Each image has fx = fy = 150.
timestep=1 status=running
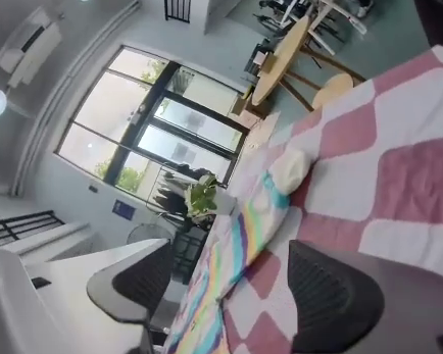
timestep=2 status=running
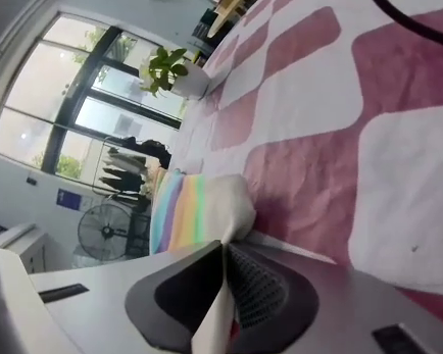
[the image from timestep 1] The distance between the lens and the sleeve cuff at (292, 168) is 0.21 m.
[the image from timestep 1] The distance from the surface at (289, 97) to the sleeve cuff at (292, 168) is 2.52 m.
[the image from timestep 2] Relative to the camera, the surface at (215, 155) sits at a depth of 0.18 m.
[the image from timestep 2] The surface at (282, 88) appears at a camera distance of 0.11 m.
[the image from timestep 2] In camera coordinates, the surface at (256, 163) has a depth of 0.11 m.
